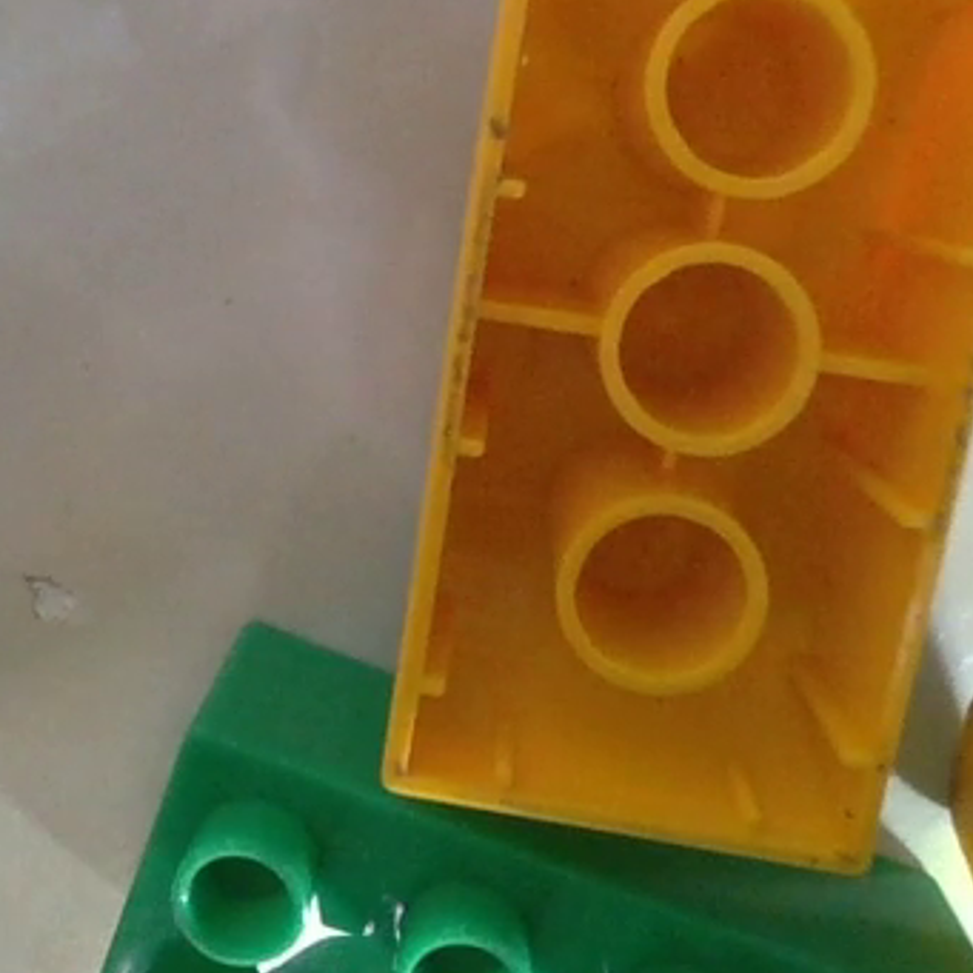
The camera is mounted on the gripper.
1. Sweeping your eyes across this photo in one direction, from which side, right or left, should you start so that the yellow brick at (740, 340) is seen before the green brick at (426, 880)?
Right.
2. Someone meant to say 'the left one' of the green brick at (426, 880) and the yellow brick at (740, 340), as the camera sees them, but said 'the right one' by mistake. Which did they intend, the yellow brick at (740, 340) or the green brick at (426, 880)?
The green brick.
